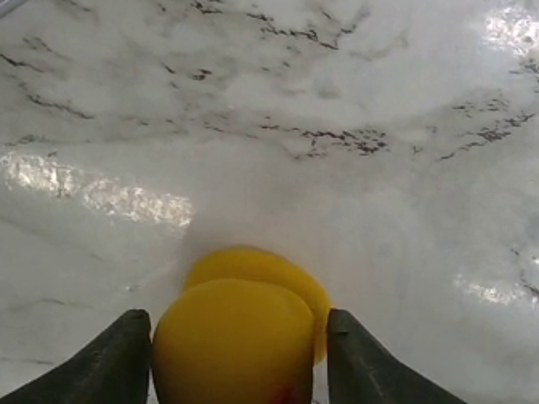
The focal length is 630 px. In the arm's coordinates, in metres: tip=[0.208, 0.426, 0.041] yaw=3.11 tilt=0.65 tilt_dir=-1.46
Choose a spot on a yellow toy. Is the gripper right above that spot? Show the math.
Yellow toy: at (228, 359)
Spot straight below the gripper: (238, 325)
Gap right in the image ≈ 0.002 m
Gap up in the image ≈ 0.002 m
Image right, in the arm's axes = (cos(yaw), sin(yaw)) = (cos(3.11), sin(3.11)) = (-1.000, 0.032)
Image up, in the arm's axes = (-sin(yaw), cos(yaw)) = (-0.032, -1.000)
Move = gap right × image right + gap up × image up = 0.002 × (-1.000, 0.032) + 0.002 × (-0.032, -1.000) = (-0.002, -0.002) m
New position = tip + move = (0.208, 0.426) + (-0.002, -0.002) = (0.206, 0.424) m
Length of the move = √((-0.002)² + (-0.002)²) = 0.003 m
Lined up (within 0.02 m)? 0.003 < 0.02, so yes
